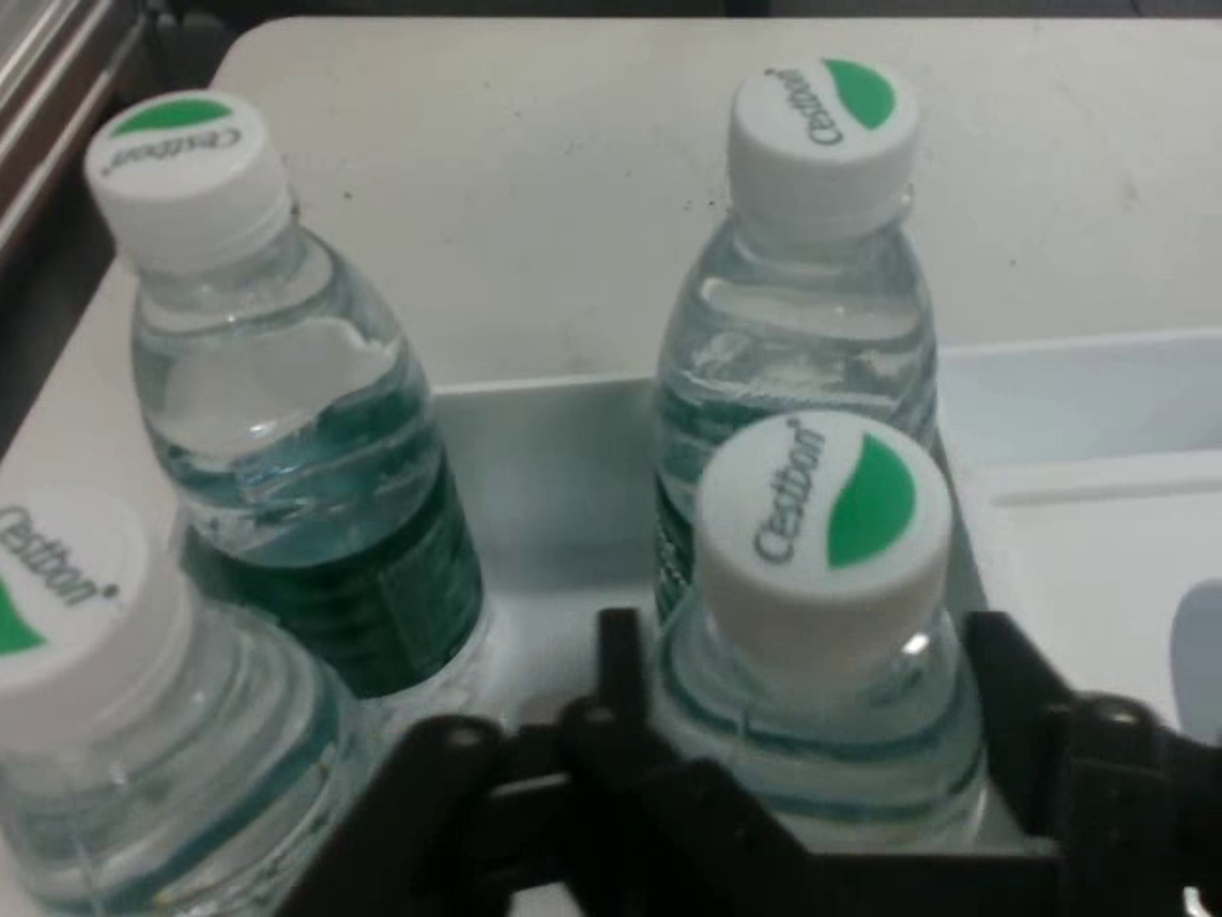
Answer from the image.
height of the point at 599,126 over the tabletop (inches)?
0.0 inches.
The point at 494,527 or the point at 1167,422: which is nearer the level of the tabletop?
The point at 494,527.
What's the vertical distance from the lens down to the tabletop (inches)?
11.9 inches.
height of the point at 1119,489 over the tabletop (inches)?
3.0 inches.
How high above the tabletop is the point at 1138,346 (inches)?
3.0 inches.
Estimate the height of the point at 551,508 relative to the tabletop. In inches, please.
1.1 inches.
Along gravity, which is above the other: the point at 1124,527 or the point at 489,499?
The point at 1124,527.
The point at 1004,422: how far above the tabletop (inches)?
2.2 inches.
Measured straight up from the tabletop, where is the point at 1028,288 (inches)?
0.0 inches.
